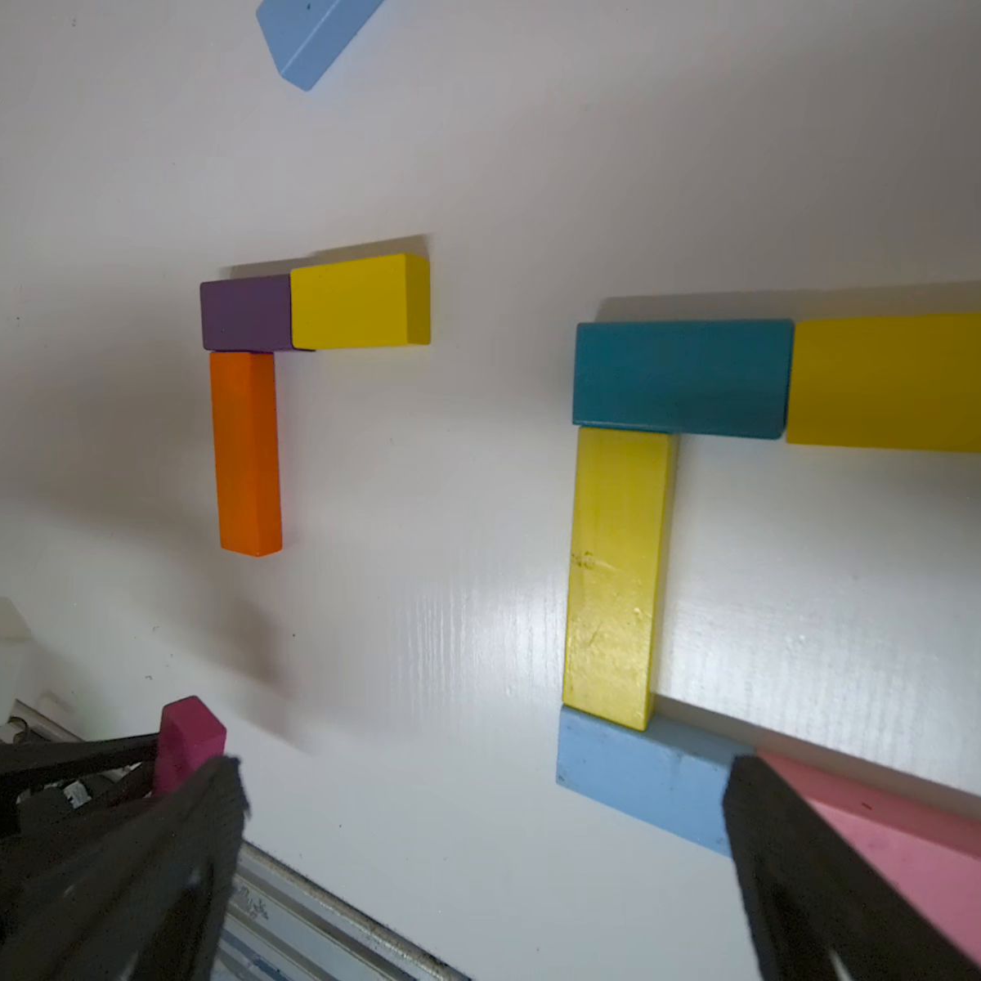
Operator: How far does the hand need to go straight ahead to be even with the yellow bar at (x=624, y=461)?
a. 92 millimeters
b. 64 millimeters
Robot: a. 92 millimeters
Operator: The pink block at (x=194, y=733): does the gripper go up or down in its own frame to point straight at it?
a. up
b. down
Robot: b. down
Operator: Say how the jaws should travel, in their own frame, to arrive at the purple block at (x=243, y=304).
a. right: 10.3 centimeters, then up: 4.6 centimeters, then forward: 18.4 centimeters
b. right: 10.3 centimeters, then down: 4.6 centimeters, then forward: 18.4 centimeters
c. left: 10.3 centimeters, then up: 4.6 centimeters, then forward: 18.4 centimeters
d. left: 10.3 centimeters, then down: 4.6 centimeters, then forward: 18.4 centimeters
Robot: c. left: 10.3 centimeters, then up: 4.6 centimeters, then forward: 18.4 centimeters
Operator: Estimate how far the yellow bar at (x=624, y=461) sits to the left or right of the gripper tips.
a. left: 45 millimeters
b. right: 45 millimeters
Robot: b. right: 45 millimeters
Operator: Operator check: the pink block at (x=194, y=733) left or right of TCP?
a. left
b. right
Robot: a. left
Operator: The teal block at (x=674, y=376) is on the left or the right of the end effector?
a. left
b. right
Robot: b. right
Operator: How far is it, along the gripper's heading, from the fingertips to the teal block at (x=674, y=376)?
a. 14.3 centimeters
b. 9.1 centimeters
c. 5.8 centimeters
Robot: b. 9.1 centimeters
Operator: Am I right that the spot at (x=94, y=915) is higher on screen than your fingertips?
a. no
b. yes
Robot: a. no
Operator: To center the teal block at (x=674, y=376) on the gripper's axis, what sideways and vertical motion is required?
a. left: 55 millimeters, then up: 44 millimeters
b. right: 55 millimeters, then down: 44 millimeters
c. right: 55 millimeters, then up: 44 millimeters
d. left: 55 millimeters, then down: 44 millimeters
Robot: c. right: 55 millimeters, then up: 44 millimeters
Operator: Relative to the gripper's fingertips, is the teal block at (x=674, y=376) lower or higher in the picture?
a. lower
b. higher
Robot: b. higher
